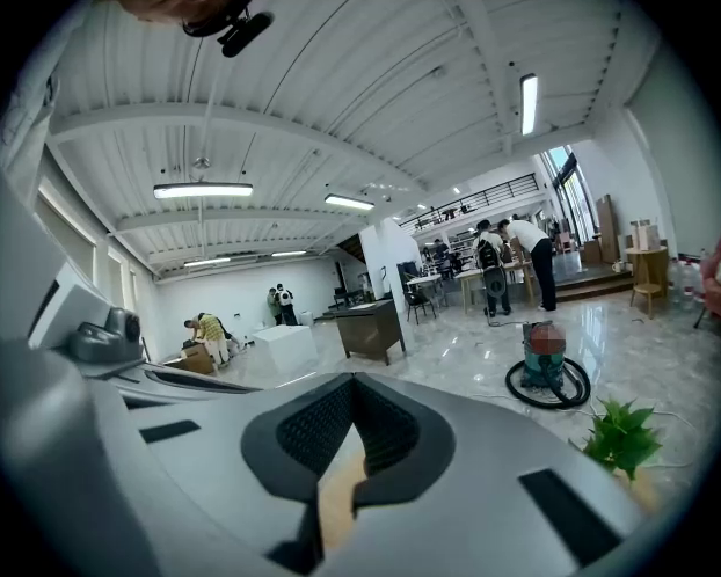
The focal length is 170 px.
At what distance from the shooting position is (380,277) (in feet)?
17.73

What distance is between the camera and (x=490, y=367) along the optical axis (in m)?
1.37

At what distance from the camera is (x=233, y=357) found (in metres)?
3.89

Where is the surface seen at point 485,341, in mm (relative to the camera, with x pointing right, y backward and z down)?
(1550, -1876, 656)

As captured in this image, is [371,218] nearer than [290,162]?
No

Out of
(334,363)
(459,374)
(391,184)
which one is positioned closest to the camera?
(459,374)

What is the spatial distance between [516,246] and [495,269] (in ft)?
1.90

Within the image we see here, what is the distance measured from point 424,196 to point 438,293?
7.609ft

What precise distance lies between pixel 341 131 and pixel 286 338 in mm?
3048

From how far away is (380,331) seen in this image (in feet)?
6.82

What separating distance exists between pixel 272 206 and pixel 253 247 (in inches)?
72.47

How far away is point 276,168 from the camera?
6.421ft

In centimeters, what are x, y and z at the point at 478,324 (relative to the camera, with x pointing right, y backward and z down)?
(179.6, -236.9, 55.9)

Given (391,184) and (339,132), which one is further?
(391,184)

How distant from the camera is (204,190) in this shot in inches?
56.34

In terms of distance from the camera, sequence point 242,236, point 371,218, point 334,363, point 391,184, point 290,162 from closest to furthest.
point 290,162 → point 334,363 → point 391,184 → point 242,236 → point 371,218

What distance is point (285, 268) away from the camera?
574.2cm

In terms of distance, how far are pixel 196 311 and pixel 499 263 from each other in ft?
22.98

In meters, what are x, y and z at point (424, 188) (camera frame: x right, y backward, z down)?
(1.456, -3.499, -2.250)

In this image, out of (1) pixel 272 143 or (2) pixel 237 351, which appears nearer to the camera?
(1) pixel 272 143

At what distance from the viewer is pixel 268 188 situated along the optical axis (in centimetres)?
233.0

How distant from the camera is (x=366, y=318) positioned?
84.07 inches

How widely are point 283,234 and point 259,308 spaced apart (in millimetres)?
2545
